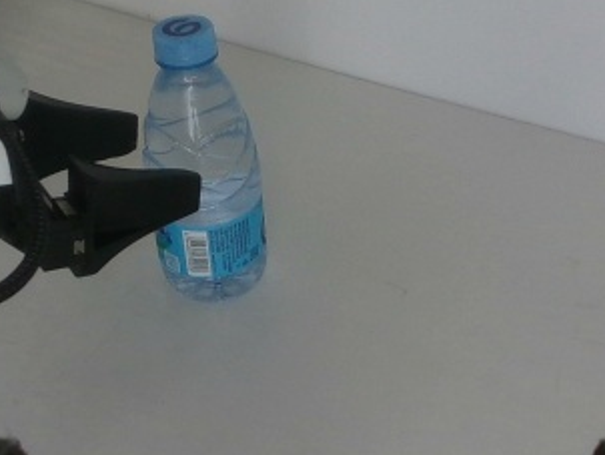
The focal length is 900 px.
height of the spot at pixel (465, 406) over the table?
~0.0 cm
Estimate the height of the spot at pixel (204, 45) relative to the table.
~16.3 cm
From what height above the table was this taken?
~37.0 cm
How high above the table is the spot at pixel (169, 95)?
~13.6 cm
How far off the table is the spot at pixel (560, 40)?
~7.1 cm
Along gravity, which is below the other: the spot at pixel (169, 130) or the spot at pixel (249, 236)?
The spot at pixel (249, 236)
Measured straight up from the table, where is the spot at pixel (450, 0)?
~8.3 cm
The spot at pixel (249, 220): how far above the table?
~5.9 cm
